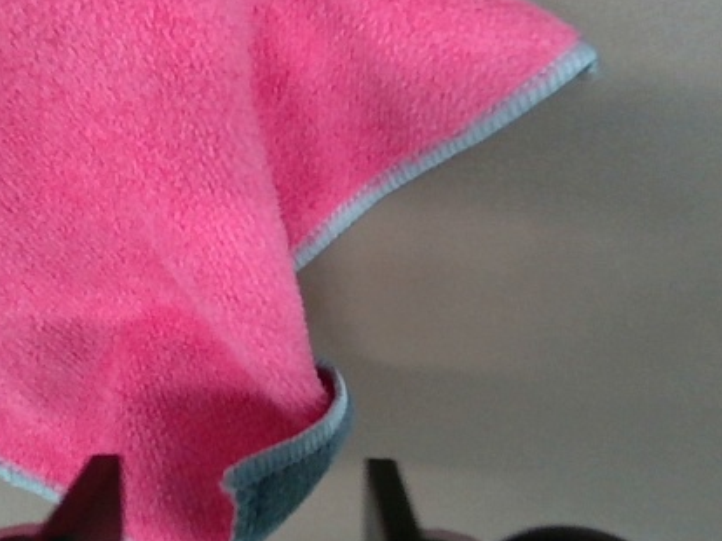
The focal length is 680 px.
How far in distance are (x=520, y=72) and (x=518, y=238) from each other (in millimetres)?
51

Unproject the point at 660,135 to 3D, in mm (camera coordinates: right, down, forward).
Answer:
(79, -36, 187)

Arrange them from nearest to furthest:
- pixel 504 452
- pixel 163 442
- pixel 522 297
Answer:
pixel 163 442 → pixel 522 297 → pixel 504 452

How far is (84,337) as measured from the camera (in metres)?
0.189

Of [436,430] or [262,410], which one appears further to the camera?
[436,430]

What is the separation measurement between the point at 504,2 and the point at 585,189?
5.8cm

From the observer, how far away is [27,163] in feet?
0.541

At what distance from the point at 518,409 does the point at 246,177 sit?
0.117 metres

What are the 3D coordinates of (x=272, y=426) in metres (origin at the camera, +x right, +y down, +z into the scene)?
(-0.024, 0.042, 0.181)

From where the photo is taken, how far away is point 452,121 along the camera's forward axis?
0.555 ft

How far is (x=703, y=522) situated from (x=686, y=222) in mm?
112

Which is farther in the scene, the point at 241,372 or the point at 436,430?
the point at 436,430

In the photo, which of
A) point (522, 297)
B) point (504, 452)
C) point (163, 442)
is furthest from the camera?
point (504, 452)

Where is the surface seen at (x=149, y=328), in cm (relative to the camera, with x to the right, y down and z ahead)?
(-6.0, 1.7, 18.7)

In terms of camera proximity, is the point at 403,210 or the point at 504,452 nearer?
the point at 403,210

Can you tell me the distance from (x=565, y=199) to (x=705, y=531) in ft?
0.441

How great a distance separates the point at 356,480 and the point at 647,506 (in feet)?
0.323

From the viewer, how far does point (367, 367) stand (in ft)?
0.686

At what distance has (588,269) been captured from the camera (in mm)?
201

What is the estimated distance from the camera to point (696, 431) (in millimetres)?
228

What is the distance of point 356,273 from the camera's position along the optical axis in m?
0.197

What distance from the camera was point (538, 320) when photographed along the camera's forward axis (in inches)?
8.14

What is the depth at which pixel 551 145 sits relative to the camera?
7.32 inches
